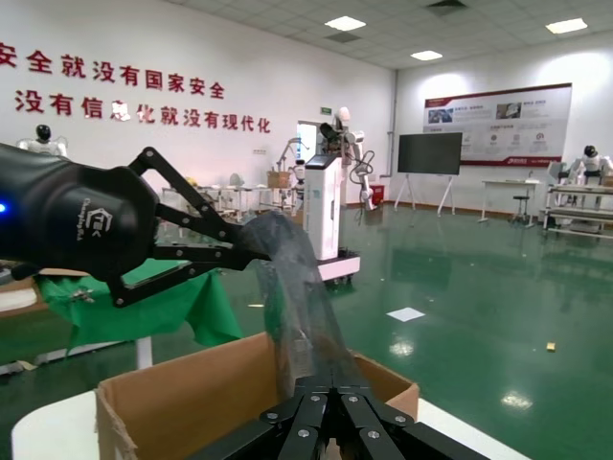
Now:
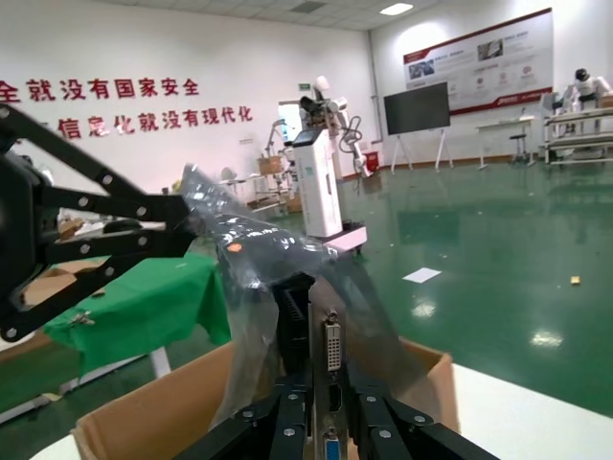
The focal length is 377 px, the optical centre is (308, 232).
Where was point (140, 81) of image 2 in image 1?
[170, 76]
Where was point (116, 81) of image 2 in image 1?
[147, 72]
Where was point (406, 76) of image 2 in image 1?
[425, 119]
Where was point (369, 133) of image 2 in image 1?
[379, 167]
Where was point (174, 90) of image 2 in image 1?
[201, 90]
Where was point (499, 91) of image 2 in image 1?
[510, 151]
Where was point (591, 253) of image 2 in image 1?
[571, 323]
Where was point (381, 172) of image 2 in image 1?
[384, 207]
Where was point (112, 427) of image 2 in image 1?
[124, 395]
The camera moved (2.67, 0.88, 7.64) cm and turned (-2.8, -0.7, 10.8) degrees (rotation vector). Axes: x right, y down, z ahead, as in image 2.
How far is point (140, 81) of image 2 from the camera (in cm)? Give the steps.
In image 1: (170, 76)
Lens distortion: small
Corrected for the turn = (170, 76) rotated by (2.8, 0.7, -10.8) degrees = (144, 84)
Shift in x = 144 - 140 = 4 px, too small to triangulate
Depth by eye ~ 519.4 cm
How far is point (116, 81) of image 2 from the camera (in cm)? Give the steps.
In image 1: (147, 72)
Lens distortion: small
Corrected for the turn = (147, 72) rotated by (2.8, 0.7, -10.8) degrees = (120, 84)
Shift in x = 120 - 116 = 4 px, too small to triangulate
Depth by eye ~ 505.3 cm
